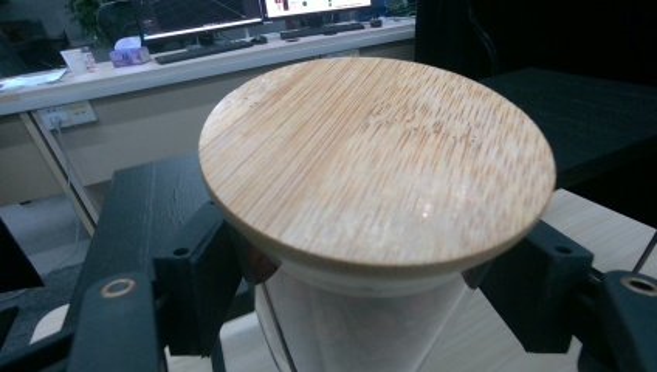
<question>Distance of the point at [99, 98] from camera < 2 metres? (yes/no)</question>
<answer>Yes</answer>
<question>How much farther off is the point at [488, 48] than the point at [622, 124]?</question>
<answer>About 0.99 metres further away.</answer>
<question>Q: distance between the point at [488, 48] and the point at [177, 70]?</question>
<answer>Looks like 1.24 metres.</answer>
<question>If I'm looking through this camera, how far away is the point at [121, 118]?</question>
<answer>1.40 metres or so.</answer>
